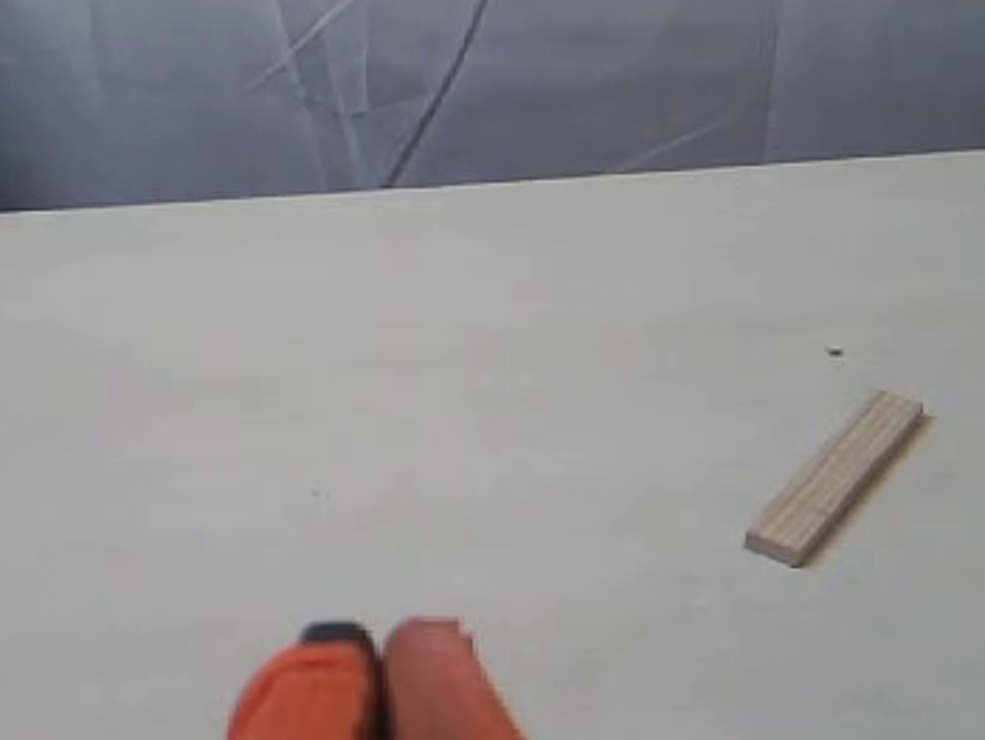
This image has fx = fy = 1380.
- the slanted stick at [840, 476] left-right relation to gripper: Right
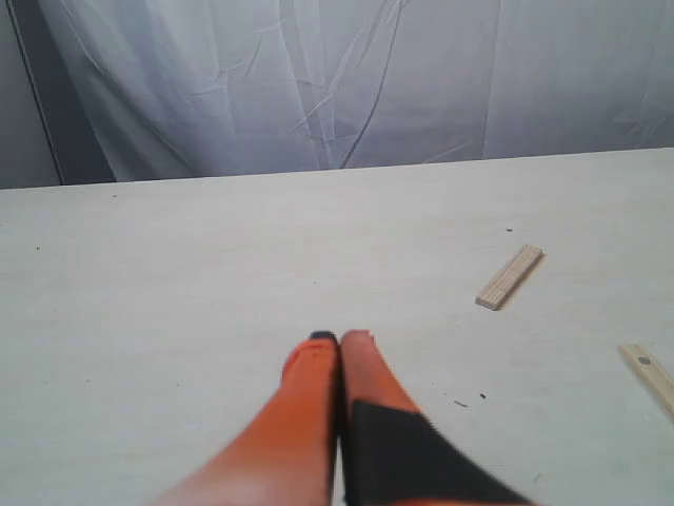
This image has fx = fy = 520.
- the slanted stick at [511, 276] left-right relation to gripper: Right
